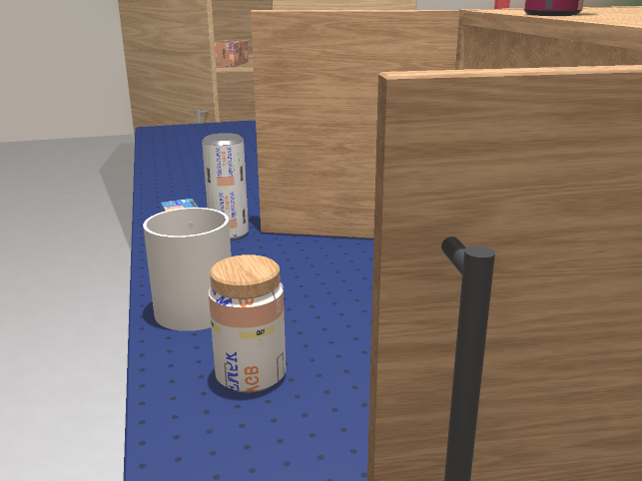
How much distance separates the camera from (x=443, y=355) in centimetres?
27.9

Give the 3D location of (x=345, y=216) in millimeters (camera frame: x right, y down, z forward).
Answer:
(33, -32, 833)

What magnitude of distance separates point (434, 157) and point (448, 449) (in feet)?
0.392

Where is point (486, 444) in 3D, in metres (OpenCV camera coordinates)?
(0.079, 0.098, 0.302)

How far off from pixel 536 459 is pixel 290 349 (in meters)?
0.311

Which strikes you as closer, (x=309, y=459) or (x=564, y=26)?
(x=309, y=459)

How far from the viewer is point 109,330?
83.60 inches

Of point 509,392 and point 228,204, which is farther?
point 228,204

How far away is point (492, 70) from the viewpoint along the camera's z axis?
24.3 cm

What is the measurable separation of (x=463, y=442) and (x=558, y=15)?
0.474 m

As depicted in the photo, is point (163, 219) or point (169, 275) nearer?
point (169, 275)

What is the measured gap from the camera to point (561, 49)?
0.753 metres

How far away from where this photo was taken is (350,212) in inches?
32.67

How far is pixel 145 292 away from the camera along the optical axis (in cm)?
70.2

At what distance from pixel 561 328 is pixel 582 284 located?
0.073ft

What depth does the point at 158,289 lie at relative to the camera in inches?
24.32

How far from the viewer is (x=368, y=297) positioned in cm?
68.7
